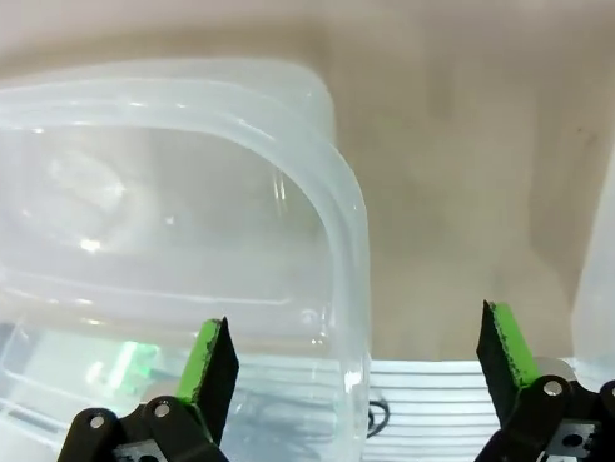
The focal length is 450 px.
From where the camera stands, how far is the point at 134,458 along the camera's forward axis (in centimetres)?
9.5

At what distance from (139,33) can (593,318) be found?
0.27 m

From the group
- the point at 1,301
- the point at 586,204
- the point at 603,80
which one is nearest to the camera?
the point at 603,80

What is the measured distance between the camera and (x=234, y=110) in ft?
0.59

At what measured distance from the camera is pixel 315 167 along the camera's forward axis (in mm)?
191

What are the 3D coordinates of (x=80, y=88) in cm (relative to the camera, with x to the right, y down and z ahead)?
(-10.9, -6.7, 19.2)

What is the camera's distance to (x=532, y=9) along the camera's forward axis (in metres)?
0.14

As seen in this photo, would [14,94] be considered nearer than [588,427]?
No

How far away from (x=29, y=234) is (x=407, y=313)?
0.798 feet

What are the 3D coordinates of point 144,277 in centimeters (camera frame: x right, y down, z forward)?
(-9.6, 2.7, 25.6)

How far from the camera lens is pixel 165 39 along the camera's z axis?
0.17 m

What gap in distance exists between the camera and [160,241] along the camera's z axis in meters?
0.24

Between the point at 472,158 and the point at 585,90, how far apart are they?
0.06m

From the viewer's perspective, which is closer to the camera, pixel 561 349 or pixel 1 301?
pixel 561 349

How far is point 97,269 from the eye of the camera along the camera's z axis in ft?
0.87

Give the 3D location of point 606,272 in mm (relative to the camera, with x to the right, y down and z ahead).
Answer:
(157, 23, 204)

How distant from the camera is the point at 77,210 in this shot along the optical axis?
0.791 ft

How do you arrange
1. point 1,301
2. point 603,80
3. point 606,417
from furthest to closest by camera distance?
1. point 1,301
2. point 603,80
3. point 606,417

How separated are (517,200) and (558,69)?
0.207 ft

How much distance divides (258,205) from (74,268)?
145mm

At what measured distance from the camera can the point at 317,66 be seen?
0.564 feet

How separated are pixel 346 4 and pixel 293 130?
0.184ft

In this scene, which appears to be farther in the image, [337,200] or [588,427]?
[337,200]
